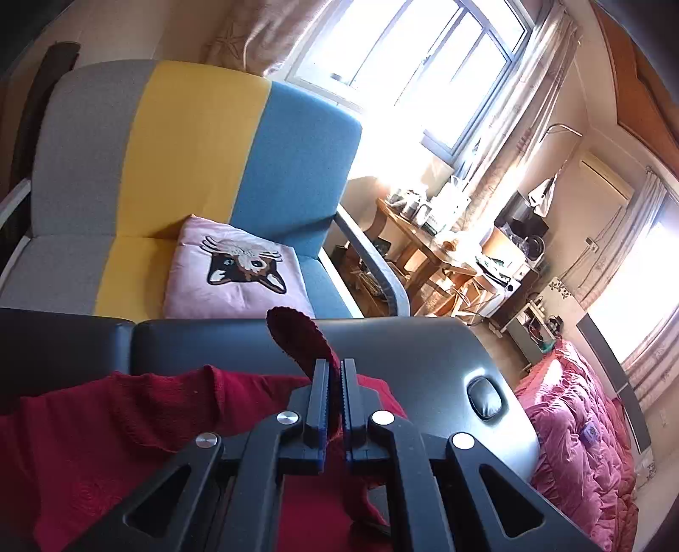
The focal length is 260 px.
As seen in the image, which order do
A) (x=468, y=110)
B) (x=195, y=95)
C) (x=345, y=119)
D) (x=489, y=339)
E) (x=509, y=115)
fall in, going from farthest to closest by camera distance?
(x=489, y=339) → (x=468, y=110) → (x=509, y=115) → (x=345, y=119) → (x=195, y=95)

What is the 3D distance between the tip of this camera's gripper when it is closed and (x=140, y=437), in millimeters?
244

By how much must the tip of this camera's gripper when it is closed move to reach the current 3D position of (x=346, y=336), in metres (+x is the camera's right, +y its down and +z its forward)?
(0.022, 0.042, 0.356)

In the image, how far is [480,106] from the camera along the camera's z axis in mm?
1082

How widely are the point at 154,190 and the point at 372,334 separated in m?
0.719

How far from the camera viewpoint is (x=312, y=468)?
6.4 cm

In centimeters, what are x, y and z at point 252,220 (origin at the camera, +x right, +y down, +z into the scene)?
(-26.8, -24.7, 79.9)

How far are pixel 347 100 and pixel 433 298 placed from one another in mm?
1079

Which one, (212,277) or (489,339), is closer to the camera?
(212,277)

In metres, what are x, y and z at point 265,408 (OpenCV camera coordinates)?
(-0.086, 0.139, 0.294)

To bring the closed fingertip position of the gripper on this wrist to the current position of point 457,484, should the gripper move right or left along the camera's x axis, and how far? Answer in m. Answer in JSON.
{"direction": "right", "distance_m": 0.033}

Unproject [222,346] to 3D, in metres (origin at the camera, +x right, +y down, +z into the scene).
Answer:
(-0.164, 0.075, 0.353)

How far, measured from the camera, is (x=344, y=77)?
82.4 centimetres

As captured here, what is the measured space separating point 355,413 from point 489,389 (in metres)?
0.690

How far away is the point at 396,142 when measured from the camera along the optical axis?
112.7cm

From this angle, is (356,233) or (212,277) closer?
(212,277)

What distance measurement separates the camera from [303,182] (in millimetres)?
800

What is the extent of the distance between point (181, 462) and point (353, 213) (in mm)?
1381

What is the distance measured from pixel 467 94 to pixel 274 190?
1318mm

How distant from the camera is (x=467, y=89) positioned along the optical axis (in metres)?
1.010

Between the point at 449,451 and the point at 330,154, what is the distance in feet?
2.927

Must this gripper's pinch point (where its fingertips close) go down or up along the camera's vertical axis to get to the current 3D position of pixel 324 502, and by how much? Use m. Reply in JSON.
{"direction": "down", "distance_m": 0.212}

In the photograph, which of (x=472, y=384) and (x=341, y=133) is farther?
(x=341, y=133)

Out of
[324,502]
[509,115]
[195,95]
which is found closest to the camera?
[324,502]

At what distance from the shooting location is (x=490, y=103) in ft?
3.359

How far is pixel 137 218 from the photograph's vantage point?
601 millimetres

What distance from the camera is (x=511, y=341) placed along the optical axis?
7.236ft
